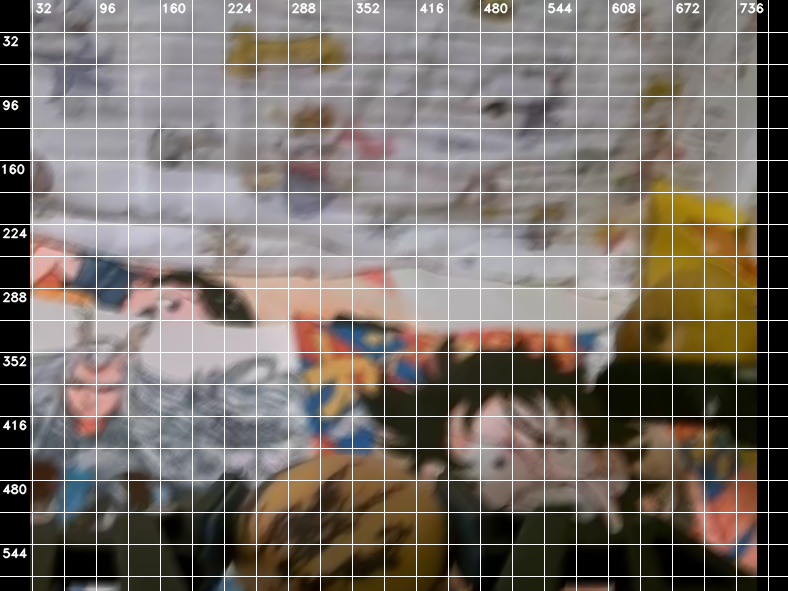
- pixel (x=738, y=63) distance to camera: 43.8 cm.
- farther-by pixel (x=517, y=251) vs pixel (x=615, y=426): 13.1 cm.
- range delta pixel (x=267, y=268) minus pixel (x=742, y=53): -6.5 cm.
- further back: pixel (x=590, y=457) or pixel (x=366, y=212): Pixel (x=366, y=212).
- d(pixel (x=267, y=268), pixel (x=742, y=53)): 48.0 cm.
